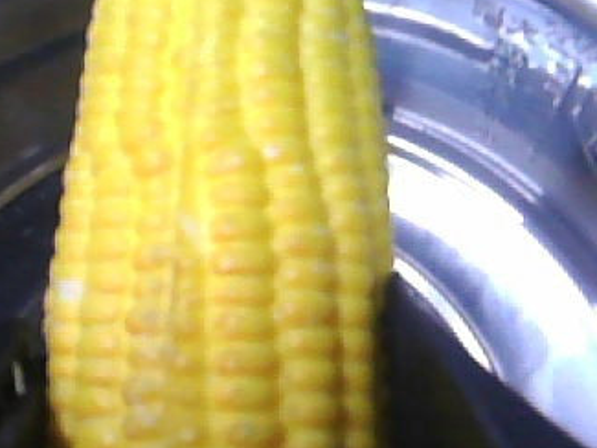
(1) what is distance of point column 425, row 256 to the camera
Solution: About 23.8 centimetres.
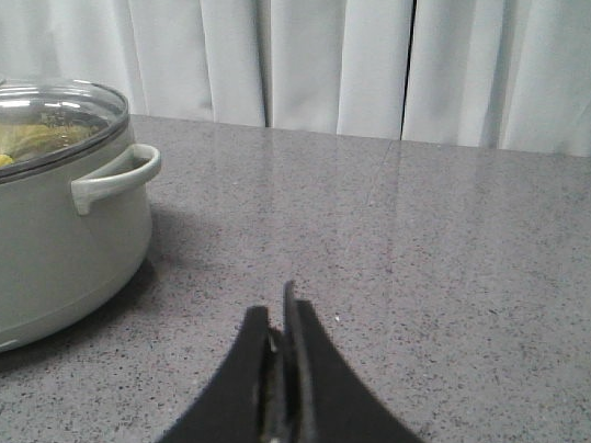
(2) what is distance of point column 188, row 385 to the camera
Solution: About 35.6 centimetres.
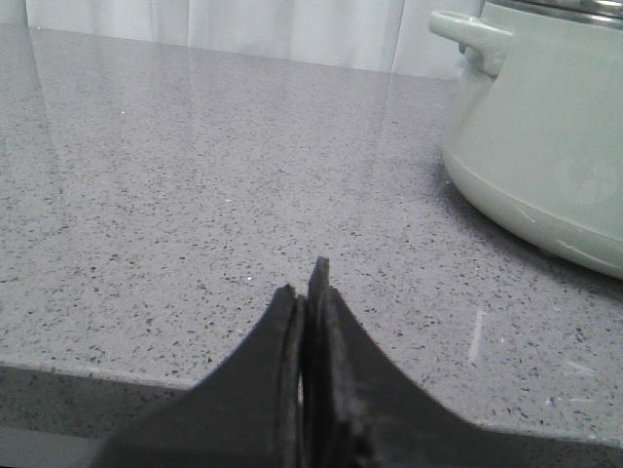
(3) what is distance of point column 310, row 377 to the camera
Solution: About 10.8 centimetres.
